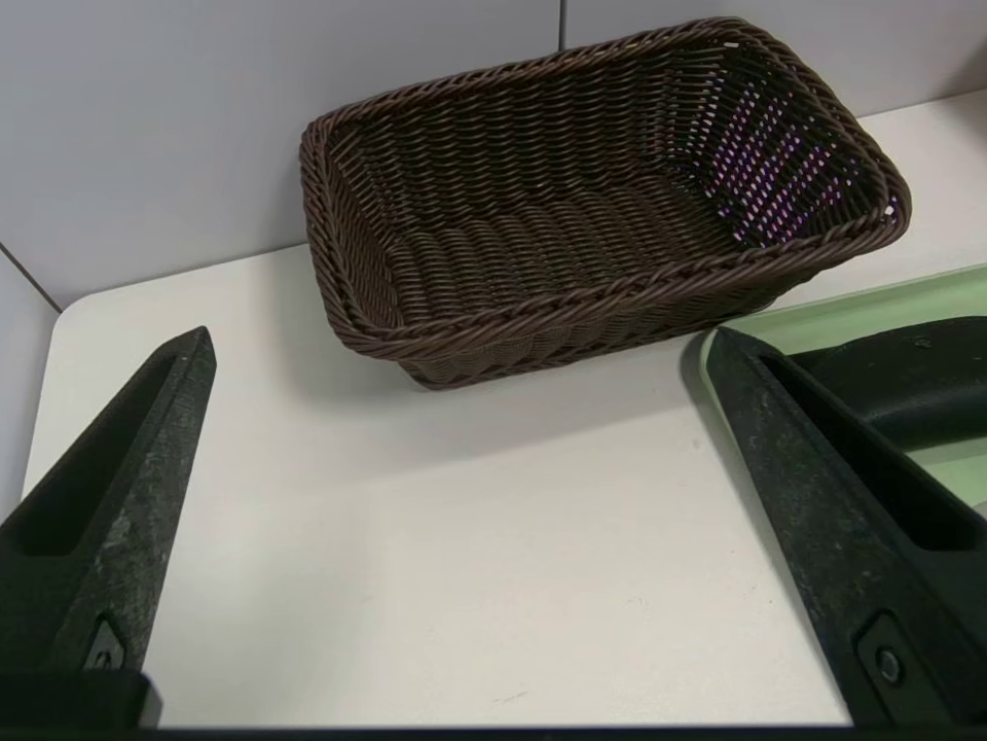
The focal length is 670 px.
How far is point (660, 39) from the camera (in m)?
0.414
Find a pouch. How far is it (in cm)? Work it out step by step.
Position in the image: (931, 376)
Edges: (924, 323), (947, 443)
Size in the image = sqrt((947 - 924)^2 + (443 - 323)^2) = 122 px
Actual size ≈ 6.6 cm
Distance = focal length * actual size / size in the image = 670 * 6.6 / 122 = 36.2 cm
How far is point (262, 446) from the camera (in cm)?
41.8
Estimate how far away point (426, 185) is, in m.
0.465
